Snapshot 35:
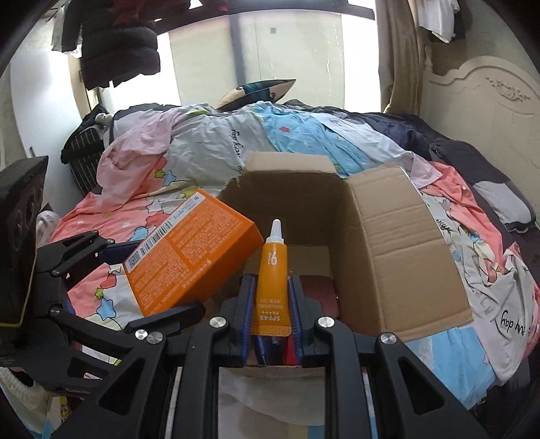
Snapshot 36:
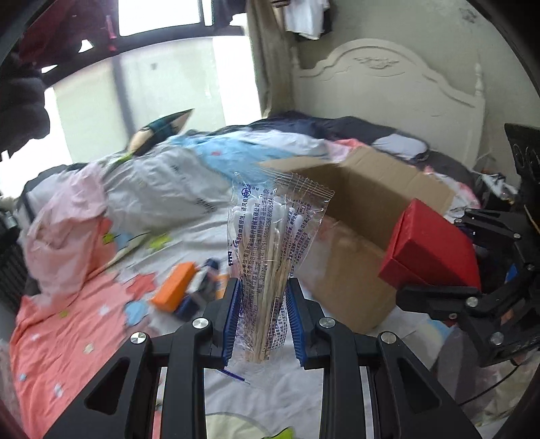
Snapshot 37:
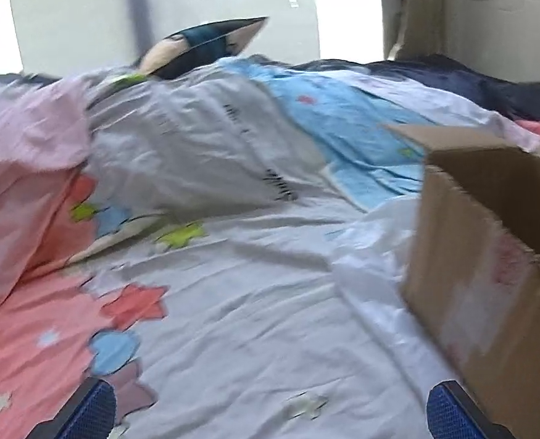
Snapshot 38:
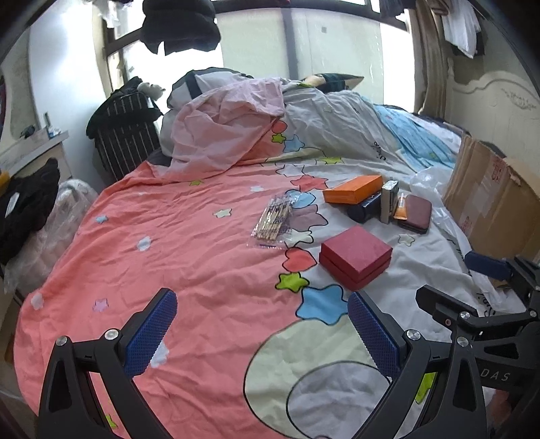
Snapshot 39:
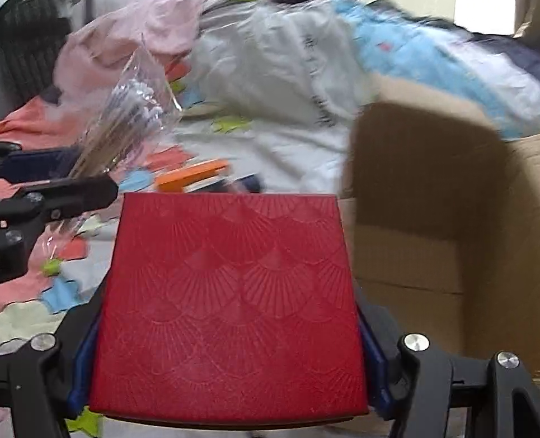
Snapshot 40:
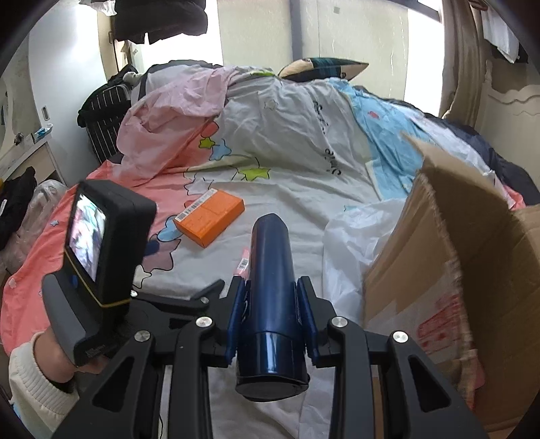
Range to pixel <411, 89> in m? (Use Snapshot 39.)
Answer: It's about 0.318 m away.
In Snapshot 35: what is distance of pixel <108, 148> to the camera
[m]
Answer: Roughly 0.534 m.
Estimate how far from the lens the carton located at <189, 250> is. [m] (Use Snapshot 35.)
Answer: It's about 0.131 m away.
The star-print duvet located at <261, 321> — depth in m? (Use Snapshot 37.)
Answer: Its depth is about 0.376 m.
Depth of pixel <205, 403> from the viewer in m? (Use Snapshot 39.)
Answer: Estimated at 0.067 m.
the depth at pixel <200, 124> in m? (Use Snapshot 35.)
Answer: Estimated at 0.602 m.
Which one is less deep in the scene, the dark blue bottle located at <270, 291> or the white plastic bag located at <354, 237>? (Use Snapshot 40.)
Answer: The dark blue bottle is the nearer one.
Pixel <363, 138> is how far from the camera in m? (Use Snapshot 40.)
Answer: 0.426 m from the camera.
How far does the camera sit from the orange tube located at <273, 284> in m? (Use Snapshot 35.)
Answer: 0.115 m.
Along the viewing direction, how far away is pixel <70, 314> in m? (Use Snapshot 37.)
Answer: Estimated at 0.404 m.
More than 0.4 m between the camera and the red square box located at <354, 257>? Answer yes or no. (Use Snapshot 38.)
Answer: no
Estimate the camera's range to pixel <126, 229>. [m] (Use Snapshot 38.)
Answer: It's 0.362 m away.
